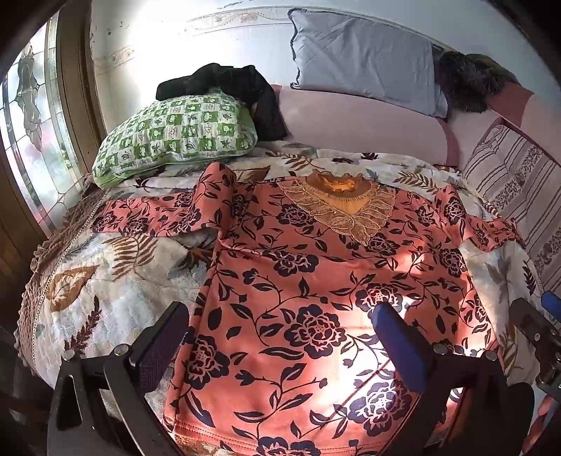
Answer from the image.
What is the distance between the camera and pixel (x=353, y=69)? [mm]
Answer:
538
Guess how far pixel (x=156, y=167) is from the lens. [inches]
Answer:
20.1
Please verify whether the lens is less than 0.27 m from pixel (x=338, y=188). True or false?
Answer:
False
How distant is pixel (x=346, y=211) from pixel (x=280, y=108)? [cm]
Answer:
40.2
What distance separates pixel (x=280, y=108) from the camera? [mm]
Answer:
575
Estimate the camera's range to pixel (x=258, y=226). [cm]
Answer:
38.6
